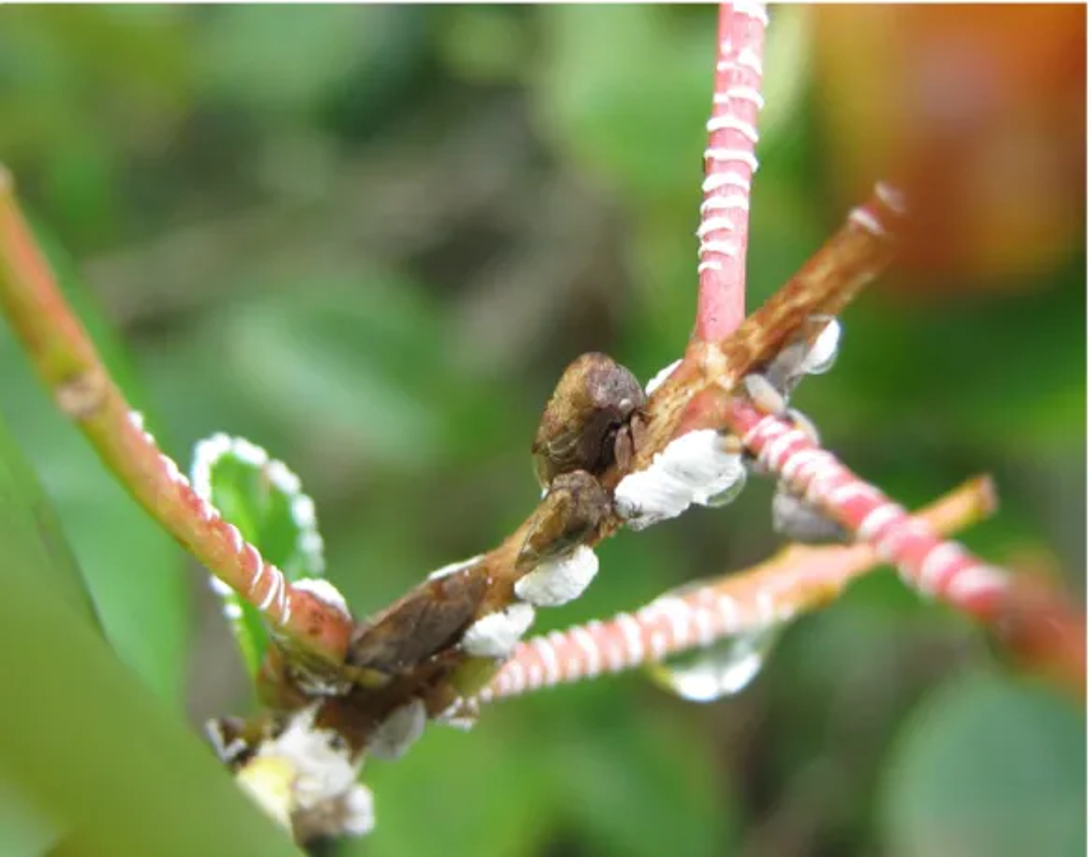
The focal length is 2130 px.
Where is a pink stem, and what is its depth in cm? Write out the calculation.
Pixel: (925, 549)
Opposite edges: (727, 414), (1086, 665)
Size in the image = √((1086 - 727)² + (665 - 414)²) = 438 px
True size ≈ 2.0 cm
Distance = focal length · true size / size in the image = 2130 · 2.0 / 438 = 9.7 cm
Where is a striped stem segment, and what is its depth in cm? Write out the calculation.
Pixel: (715, 607)
Opposite edges: (480, 697), (992, 506)
Size in the image = √((992 - 480)² + (697 - 506)²) = 546 px
True size ≈ 3.5 cm
Distance = focal length · true size / size in the image = 2130 · 3.5 / 546 = 13.7 cm
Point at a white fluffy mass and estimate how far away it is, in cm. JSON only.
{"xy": [680, 479], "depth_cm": 11.1}
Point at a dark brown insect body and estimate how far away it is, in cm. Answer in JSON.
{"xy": [418, 624], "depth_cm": 12.1}
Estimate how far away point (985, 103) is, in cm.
16.7
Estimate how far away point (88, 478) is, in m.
0.168
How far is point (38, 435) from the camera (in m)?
0.174
